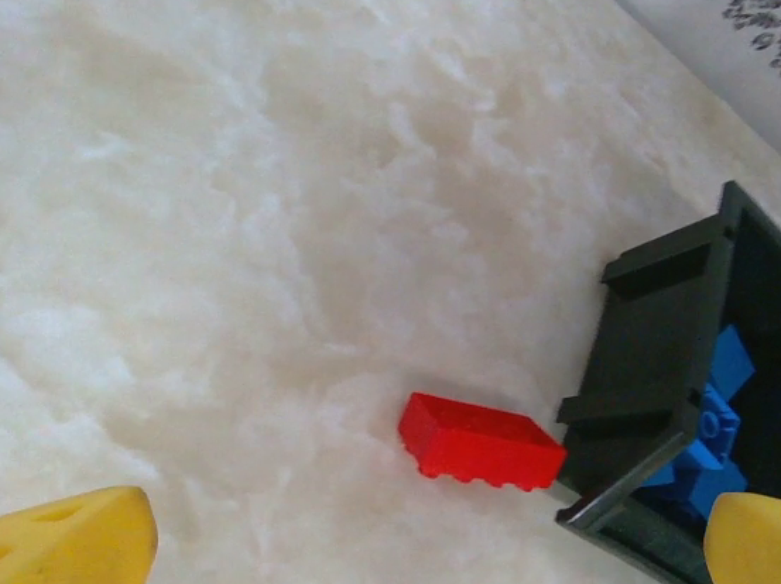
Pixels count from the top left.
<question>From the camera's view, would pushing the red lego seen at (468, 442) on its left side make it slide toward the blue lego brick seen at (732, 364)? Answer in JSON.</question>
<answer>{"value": "yes"}</answer>
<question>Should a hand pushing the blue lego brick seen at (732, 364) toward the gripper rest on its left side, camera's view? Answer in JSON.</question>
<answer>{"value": "no"}</answer>
